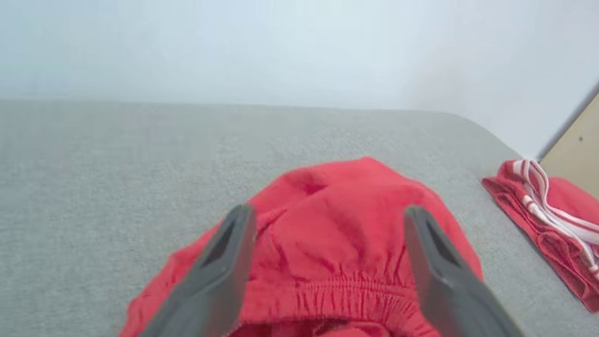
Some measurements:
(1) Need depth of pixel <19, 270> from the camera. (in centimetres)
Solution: approx. 18.1 cm
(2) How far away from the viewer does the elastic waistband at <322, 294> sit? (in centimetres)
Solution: approx. 15.6 cm
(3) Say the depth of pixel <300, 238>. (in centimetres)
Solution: approx. 17.1 cm
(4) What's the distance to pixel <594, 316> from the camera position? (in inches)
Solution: approx. 12.0 in
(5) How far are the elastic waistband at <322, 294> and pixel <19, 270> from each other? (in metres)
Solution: approx. 0.151 m
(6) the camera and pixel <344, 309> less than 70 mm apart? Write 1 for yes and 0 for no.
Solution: 0
